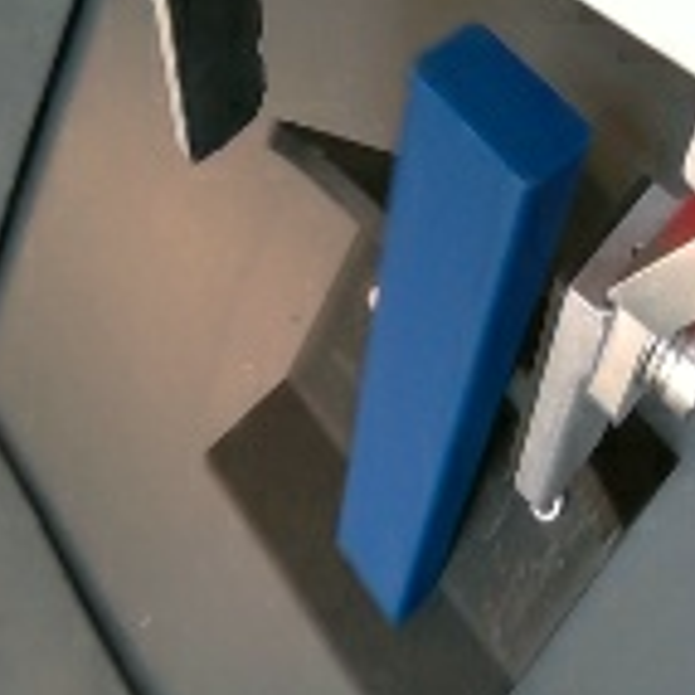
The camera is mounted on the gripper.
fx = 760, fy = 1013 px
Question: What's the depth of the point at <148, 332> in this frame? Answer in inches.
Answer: about 13.6 in

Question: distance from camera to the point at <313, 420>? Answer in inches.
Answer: about 11.4 in

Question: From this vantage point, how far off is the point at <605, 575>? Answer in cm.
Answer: about 24.2 cm

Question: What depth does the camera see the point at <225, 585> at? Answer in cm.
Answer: about 32.7 cm

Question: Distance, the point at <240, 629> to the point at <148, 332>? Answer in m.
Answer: about 0.109 m

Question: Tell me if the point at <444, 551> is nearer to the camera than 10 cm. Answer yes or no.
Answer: no

